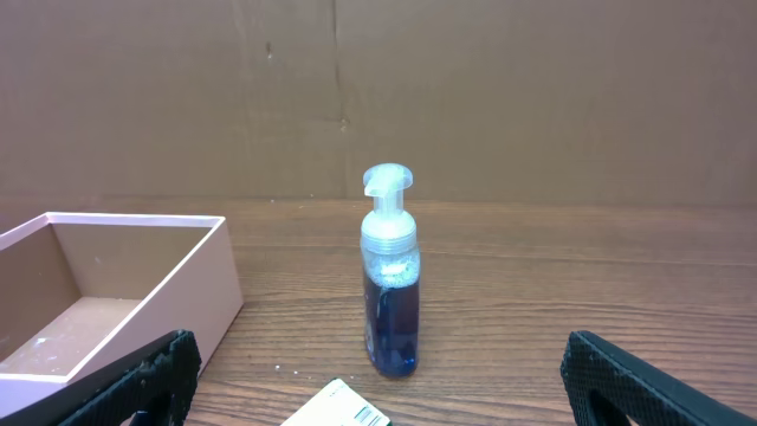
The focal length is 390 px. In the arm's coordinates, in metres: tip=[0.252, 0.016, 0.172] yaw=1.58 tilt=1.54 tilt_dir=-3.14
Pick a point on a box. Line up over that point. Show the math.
Box: at (114, 278)
Going straight down, the gripper lands: below the picture
Error right in the picture: about -0.283 m
Error up in the picture: about 0.262 m
Picture right, in the arm's axes = (cos(yaw), sin(yaw)) = (cos(1.58), sin(1.58)) = (-0.009, 1.000)
Picture up, in the arm's axes = (-sin(yaw), cos(yaw)) = (-1.000, -0.009)
Move = error right * picture right + error up * picture up = -0.283 * (-0.009, 1.000) + 0.262 * (-1.000, -0.009) = (-0.259, -0.285) m
Goal = tip + move = (0.252, 0.016) + (-0.259, -0.285) = (-0.007, -0.269) m
Length of the move = sqrt((-0.259)^2 + (-0.285)^2) = 0.385 m
Lined up to begin with (within 0.02 m)? 0.385 >= 0.02, so no
